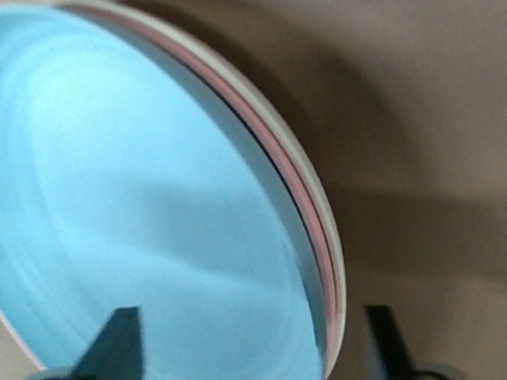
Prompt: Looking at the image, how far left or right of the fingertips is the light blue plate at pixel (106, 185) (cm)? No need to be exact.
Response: left by 6

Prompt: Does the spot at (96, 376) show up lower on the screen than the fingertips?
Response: yes

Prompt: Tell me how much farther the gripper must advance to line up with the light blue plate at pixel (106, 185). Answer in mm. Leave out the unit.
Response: 59

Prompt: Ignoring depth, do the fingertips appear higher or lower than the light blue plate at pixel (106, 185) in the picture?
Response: lower

